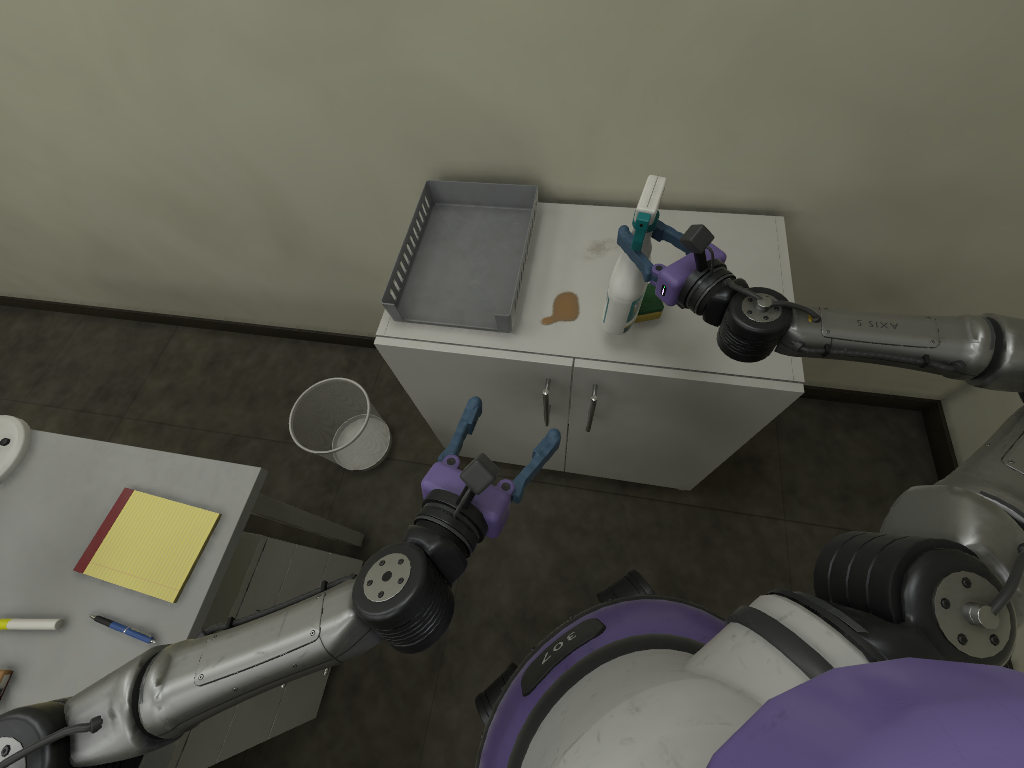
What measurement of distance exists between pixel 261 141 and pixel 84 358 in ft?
5.445

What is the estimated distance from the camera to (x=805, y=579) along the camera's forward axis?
1332mm

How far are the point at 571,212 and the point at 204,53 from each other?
0.790 m

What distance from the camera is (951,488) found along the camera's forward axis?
367mm

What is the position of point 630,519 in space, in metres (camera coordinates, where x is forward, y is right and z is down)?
(1.452, 0.390, 0.445)

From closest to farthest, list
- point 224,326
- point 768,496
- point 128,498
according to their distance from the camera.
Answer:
point 128,498 → point 768,496 → point 224,326

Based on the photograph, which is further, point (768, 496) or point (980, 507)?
point (768, 496)

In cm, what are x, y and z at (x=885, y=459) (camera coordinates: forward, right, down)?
(147.0, 124.3, 25.1)

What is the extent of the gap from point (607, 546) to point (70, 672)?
4.069 ft

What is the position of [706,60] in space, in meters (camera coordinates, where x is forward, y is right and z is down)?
(0.724, 0.319, -0.530)

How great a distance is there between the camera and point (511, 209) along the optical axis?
1.012 meters

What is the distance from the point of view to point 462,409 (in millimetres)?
1118

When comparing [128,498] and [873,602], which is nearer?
[873,602]

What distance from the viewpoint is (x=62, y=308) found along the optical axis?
2.040 m

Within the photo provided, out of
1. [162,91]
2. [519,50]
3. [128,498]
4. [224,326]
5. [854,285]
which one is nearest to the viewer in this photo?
[519,50]

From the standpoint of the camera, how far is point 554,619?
134.0cm

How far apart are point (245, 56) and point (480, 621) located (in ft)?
4.951

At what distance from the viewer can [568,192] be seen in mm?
1000

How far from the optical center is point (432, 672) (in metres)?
1.304

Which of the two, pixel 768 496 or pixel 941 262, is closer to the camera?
pixel 941 262

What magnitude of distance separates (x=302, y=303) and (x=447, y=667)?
132.4 cm

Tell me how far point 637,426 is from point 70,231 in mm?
1940

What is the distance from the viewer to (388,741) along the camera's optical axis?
1.238 metres
